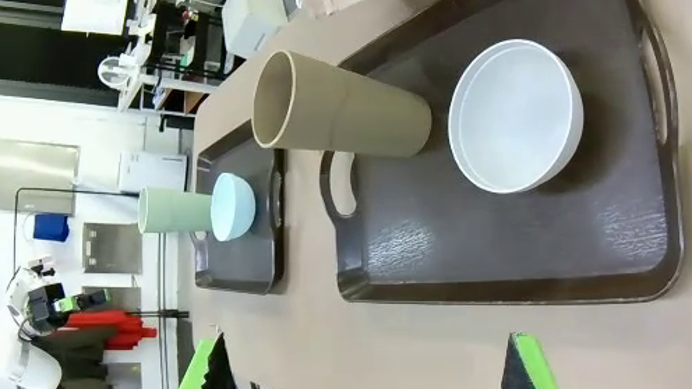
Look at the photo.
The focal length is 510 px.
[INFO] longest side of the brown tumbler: 0.172 m.
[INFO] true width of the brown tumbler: 0.072 m.
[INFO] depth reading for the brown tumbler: 0.430 m.
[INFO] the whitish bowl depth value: 0.386 m.
